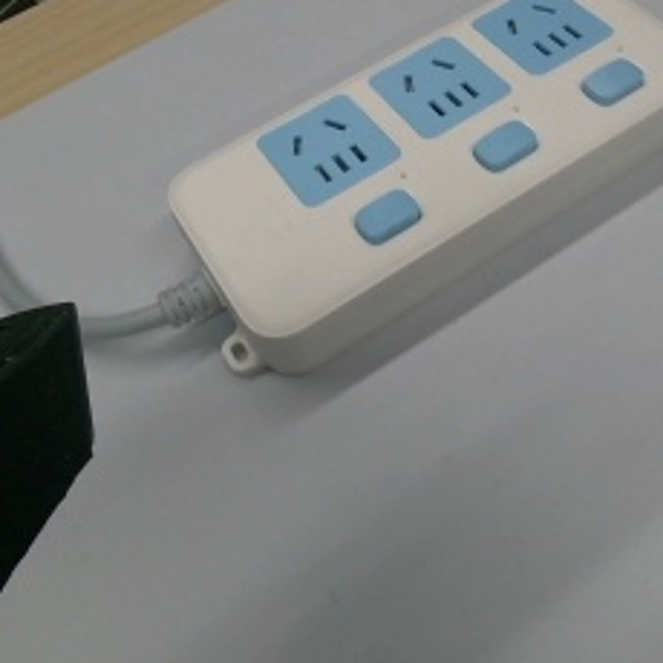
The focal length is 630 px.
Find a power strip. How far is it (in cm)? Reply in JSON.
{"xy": [373, 194], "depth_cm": 18.2}
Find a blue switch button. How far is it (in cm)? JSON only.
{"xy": [505, 148], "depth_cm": 18.3}
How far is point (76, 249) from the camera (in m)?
0.221
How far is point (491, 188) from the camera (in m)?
0.179
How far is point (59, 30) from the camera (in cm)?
31.1
